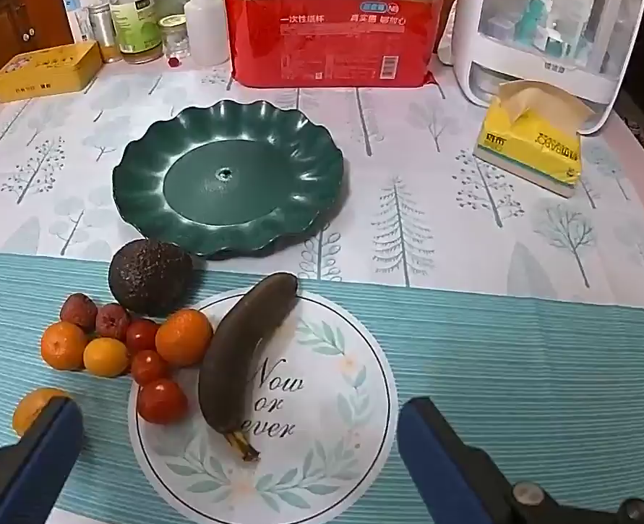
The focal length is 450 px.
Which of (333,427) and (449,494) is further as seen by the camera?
(333,427)

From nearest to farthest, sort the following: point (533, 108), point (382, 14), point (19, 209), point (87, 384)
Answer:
point (87, 384), point (19, 209), point (533, 108), point (382, 14)

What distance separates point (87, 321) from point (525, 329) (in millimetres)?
382

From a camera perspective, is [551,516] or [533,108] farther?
[533,108]

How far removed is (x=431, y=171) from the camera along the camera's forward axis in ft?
1.616

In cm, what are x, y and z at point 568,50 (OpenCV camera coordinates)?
(35.3, -28.6, 49.2)

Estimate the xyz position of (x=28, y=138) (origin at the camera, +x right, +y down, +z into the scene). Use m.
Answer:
(-0.405, -0.182, 0.506)

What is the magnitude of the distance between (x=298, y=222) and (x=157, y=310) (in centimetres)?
14.8

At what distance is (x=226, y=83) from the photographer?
59.4 cm

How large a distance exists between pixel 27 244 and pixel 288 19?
0.406 m

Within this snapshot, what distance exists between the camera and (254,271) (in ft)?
1.271

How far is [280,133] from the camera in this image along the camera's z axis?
19.60 inches

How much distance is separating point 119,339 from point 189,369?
0.061 metres

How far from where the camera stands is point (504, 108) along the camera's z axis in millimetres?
489

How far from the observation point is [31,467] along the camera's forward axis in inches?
2.92

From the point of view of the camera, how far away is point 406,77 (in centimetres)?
59.5

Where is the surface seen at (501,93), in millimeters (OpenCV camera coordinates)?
(222, -199, 472)

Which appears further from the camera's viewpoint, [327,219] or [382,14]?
[382,14]

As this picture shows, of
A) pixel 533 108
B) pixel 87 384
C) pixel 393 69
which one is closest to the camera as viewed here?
pixel 87 384

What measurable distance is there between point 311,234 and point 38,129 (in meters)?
0.436

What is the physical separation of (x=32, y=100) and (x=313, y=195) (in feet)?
1.696

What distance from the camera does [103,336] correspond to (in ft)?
1.033

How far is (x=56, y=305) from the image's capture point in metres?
0.348
